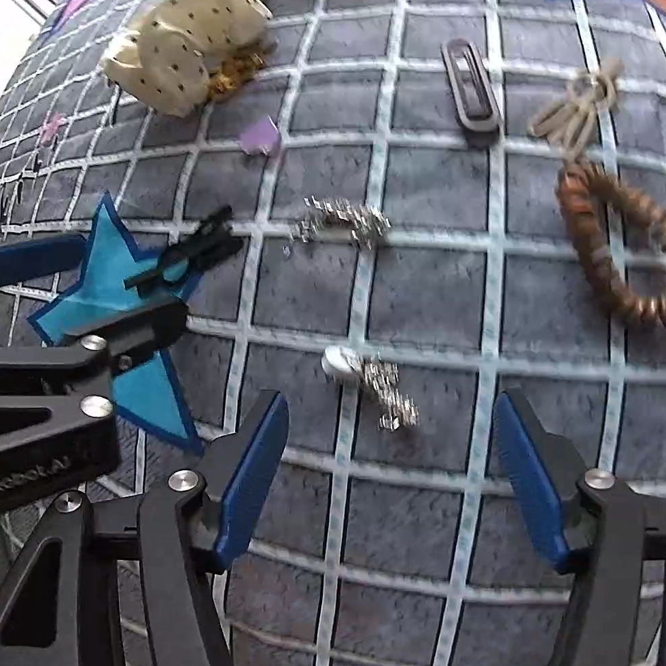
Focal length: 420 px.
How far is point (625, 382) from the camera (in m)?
0.12
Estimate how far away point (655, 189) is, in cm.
12.8
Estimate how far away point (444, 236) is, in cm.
13.9
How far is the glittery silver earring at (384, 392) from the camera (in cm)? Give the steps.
True size ~ 3.6 cm
Opposite edges: (337, 345), (416, 425)
Size in the image = sqrt((416 - 337)**2 + (425 - 345)**2) = 112 px
Depth = focal length * true size / size in the image = 420 * 3.6 / 112 = 13.5 cm
